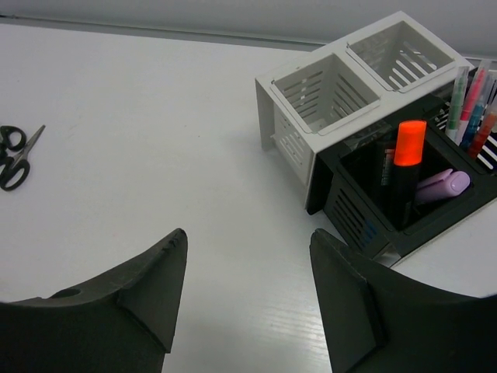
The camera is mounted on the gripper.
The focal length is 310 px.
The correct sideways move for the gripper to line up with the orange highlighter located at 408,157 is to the right.
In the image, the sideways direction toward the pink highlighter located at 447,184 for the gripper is right.
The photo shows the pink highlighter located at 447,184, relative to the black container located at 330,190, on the right.
